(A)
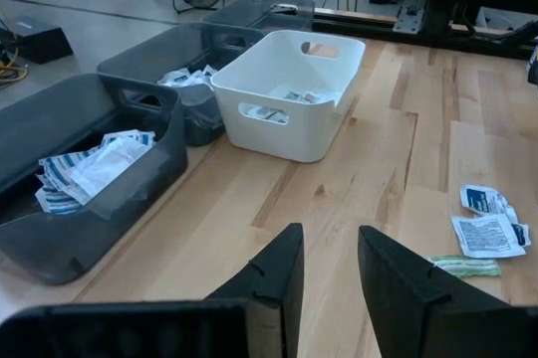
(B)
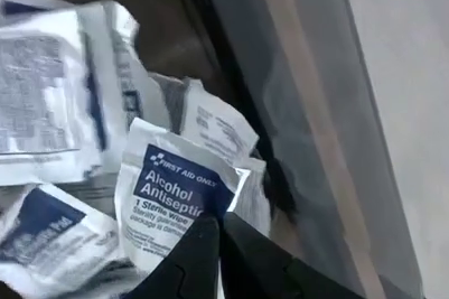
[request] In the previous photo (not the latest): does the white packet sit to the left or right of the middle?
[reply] right
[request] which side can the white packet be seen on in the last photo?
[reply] left
